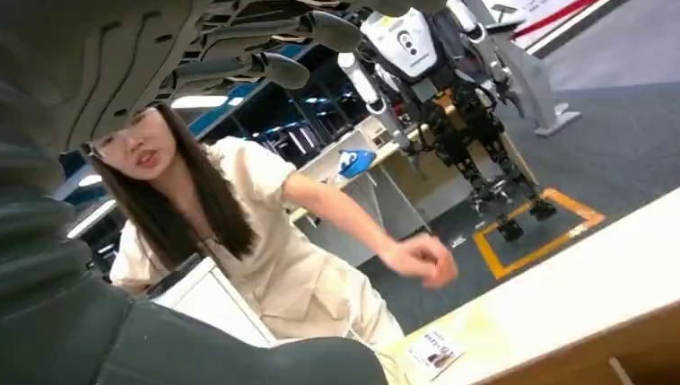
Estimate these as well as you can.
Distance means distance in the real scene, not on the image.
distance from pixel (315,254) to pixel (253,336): 471 millimetres.
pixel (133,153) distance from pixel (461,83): 1871 millimetres.
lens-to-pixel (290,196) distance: 904 millimetres.
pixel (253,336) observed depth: 526 millimetres.
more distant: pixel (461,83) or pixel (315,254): Pixel (461,83).
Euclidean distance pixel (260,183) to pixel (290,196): 74 millimetres.
